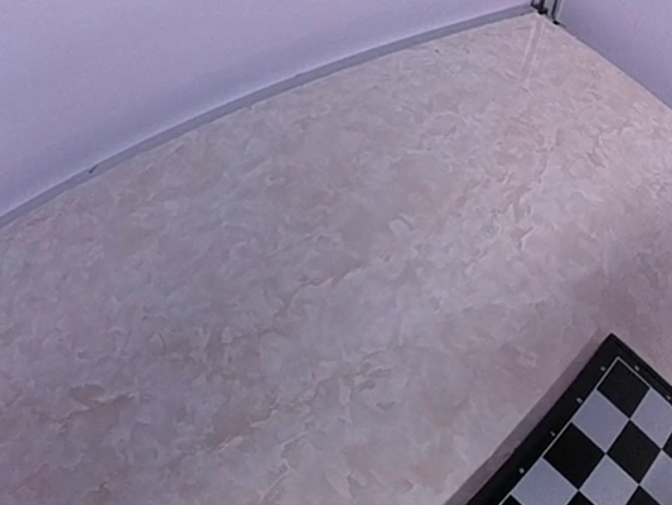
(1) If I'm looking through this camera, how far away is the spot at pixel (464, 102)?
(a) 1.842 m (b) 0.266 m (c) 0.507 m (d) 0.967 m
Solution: c
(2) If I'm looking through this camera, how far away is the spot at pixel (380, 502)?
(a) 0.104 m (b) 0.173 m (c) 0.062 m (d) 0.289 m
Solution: d
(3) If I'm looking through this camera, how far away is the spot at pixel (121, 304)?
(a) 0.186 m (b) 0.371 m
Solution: b
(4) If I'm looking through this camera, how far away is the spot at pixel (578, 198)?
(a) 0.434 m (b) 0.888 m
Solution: a
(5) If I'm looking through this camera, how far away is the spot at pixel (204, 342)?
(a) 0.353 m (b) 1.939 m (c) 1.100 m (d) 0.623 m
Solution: a
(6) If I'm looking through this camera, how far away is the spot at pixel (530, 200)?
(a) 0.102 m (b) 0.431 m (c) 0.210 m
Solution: b
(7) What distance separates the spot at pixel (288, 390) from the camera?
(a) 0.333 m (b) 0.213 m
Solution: a
